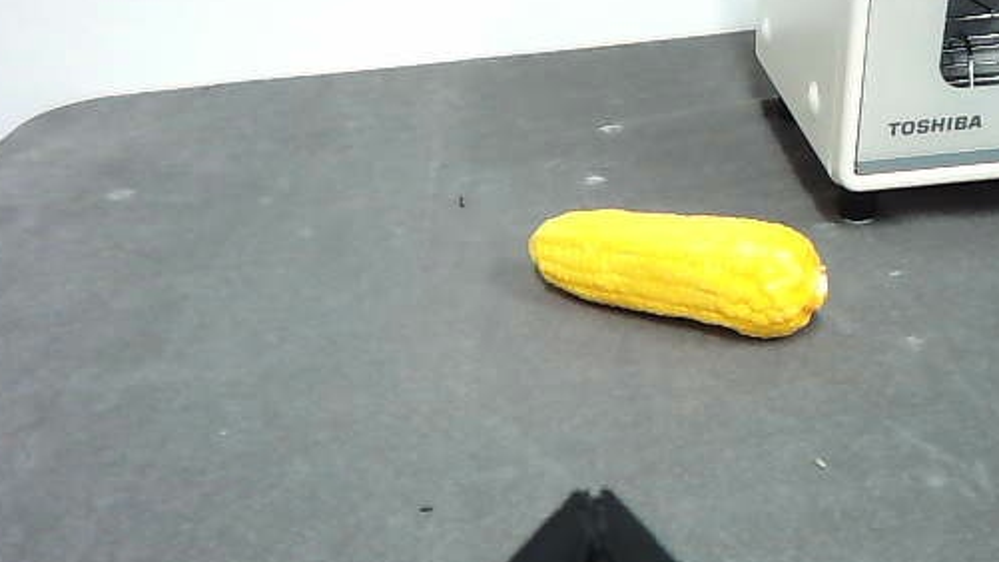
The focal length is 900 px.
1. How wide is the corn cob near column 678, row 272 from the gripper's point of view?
4.2 cm
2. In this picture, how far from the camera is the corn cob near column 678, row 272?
35.7 cm
